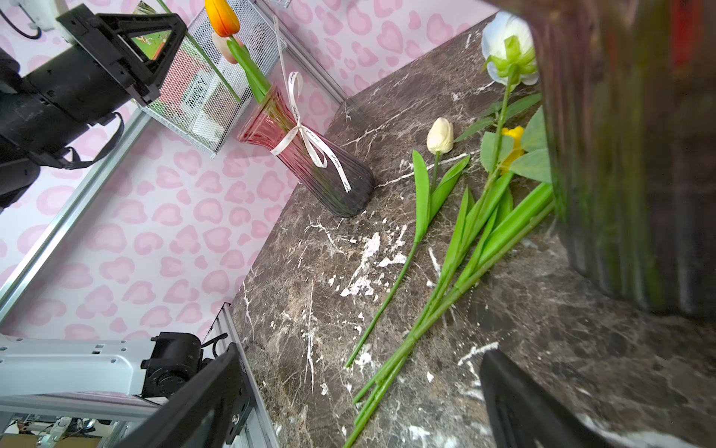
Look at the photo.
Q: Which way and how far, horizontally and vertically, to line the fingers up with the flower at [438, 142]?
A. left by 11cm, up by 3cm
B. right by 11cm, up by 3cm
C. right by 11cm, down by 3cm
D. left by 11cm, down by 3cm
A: B. right by 11cm, up by 3cm
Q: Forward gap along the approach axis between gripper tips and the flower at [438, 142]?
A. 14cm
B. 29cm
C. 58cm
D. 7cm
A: B. 29cm
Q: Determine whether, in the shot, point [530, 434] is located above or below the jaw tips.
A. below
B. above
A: A. below
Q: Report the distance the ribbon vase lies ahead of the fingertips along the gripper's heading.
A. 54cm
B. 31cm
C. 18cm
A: B. 31cm
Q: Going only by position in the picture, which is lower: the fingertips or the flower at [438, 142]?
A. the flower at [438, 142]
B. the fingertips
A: B. the fingertips
